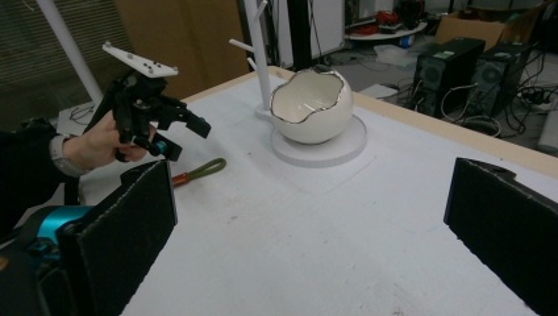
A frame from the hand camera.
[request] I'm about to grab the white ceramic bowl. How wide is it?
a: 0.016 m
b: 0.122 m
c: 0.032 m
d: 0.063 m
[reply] b
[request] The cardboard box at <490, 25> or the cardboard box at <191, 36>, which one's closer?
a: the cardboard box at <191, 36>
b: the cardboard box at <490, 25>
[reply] a
